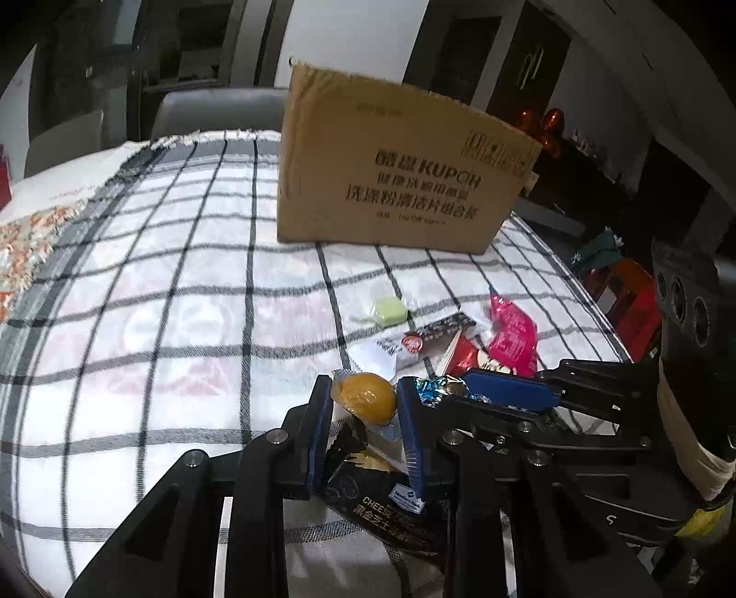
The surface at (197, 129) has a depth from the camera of 46.3 cm.
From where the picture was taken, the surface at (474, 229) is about 27.1 cm away.
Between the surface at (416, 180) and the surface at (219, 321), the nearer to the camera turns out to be the surface at (219, 321).
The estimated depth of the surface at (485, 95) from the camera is 177.8 cm.
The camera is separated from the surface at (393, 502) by 11.1 cm.
